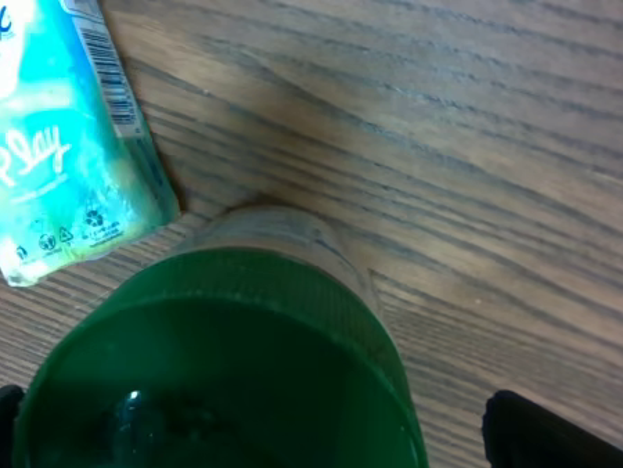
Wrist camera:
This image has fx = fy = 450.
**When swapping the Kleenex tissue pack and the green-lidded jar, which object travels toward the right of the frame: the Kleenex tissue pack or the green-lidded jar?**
the Kleenex tissue pack

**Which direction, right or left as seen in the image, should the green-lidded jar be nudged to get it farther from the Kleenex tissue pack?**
right

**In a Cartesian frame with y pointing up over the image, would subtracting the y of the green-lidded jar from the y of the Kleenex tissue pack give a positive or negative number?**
positive

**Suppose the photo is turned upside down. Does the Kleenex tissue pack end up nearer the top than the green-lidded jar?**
no

